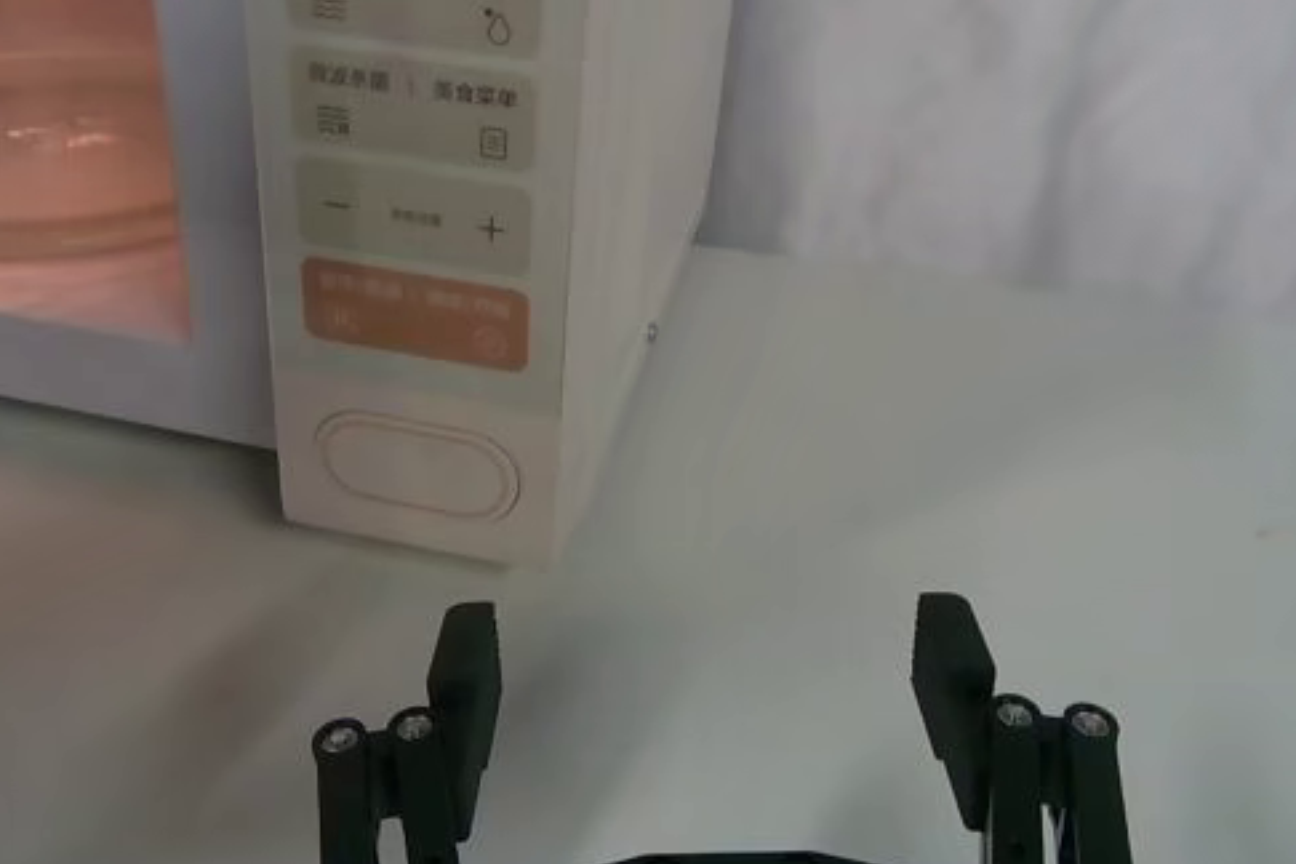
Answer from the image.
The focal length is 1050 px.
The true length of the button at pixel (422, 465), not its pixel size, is 5.5cm.
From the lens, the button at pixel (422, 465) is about 27.8cm away.
